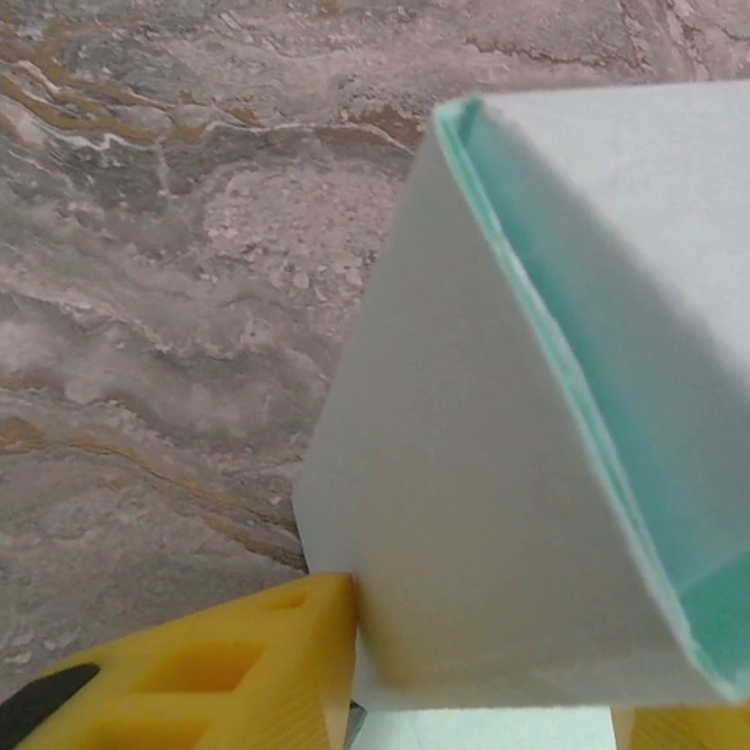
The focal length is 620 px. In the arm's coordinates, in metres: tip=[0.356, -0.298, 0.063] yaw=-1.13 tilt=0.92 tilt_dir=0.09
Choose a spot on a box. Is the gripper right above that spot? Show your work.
Box: at (492, 516)
Where the gripper would land: (475, 606)
Offset right in the image ≈ -0.015 m (as if seen from straight overhead; perspective puts the point's pixel right of the landing spot)
Offset up in the image ≈ 0.006 m
Image right, in the arm's axes = (cos(yaw), sin(yaw)) = (cos(-1.13), sin(-1.13)) = (0.427, -0.904)
Image up, in the arm's axes = (-sin(yaw), cos(yaw)) = (0.904, 0.427)
Move = offset right · image right + offset up · image up = -0.015 · (0.427, -0.904) + 0.006 · (0.904, 0.427) = (-0.001, 0.016) m
Goal = tip + move = (0.356, -0.298) + (-0.001, 0.016) = (0.355, -0.282) m
Length of the move = √((-0.001)² + 0.016²) = 0.016 m
Lined up (within 0.02 m)? 0.016 < 0.02, so yes
